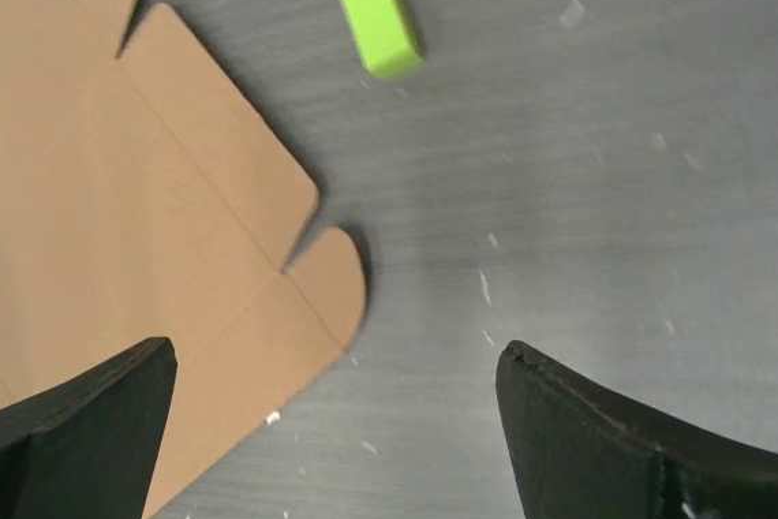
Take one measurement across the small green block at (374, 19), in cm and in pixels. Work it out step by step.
Actual size ≈ 2.6 cm
Edges: (351, 28), (403, 9)
Size in the image = sqrt((403 - 351)^2 + (28 - 9)^2) = 55 px
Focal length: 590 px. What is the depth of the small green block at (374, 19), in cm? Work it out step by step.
Distance = focal length * actual size / size in the image = 590 * 2.6 / 55 = 27.9 cm
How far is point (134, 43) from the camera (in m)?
0.370
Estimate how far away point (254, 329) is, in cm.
36.1
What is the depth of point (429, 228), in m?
0.312
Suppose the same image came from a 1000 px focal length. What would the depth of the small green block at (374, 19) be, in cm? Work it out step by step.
Distance = focal length * actual size / size in the image = 1000 * 2.6 / 55 = 47.3 cm
